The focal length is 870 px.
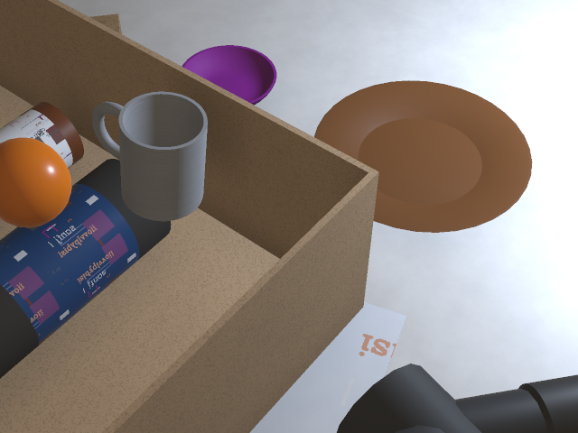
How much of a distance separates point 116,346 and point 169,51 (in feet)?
1.35

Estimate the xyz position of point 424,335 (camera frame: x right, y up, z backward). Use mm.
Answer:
(117, -103, -756)

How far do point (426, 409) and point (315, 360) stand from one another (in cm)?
23.1

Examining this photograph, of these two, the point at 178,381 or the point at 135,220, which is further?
the point at 135,220

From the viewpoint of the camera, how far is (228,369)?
0.60 meters

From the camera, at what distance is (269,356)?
0.65 m

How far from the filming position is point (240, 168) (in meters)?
0.76

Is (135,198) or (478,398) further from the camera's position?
(135,198)

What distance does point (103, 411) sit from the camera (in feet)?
2.30

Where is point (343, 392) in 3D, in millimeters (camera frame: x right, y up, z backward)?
(45, -145, -717)

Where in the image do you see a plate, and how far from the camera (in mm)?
(432, 153), 900 mm

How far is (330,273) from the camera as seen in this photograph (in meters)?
0.67

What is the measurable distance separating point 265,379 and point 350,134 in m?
0.33

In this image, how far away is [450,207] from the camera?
0.84m

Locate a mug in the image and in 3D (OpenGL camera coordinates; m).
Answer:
(154,169), at (-0.105, 0.037, -0.680)

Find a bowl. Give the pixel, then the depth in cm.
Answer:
[236, 70], 98.7 cm

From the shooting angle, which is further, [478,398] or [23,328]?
[23,328]

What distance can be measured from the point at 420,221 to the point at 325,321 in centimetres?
16.8

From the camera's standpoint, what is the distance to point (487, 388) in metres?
0.72

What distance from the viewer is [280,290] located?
0.60 m
